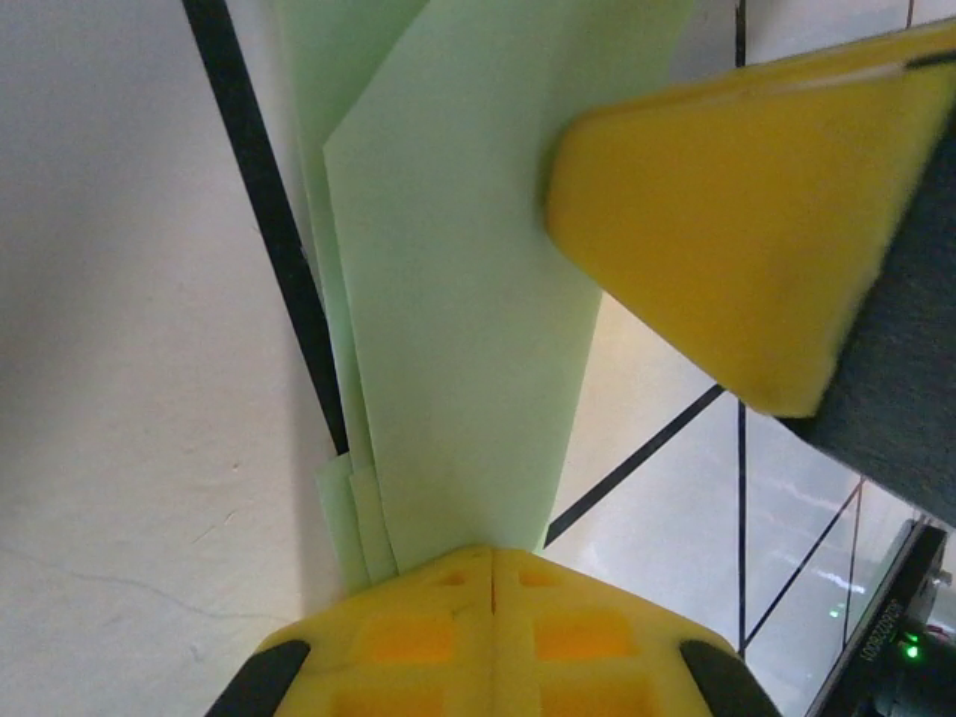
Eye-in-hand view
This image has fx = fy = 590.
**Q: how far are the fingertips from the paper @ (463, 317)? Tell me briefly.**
The paper @ (463, 317) is 4.3 cm away.

